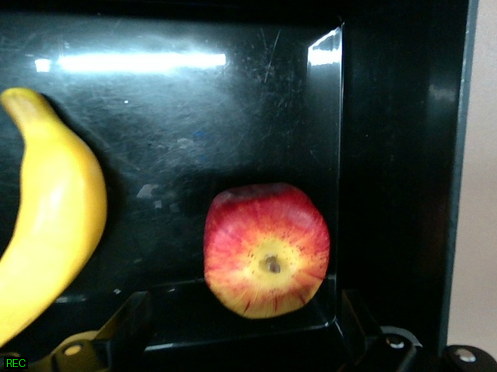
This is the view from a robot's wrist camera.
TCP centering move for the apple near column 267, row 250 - Right: 1.0 cm / up: 2.7 cm.
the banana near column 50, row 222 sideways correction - Left: 9.8 cm.
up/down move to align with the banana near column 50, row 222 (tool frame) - Up: 3.9 cm.
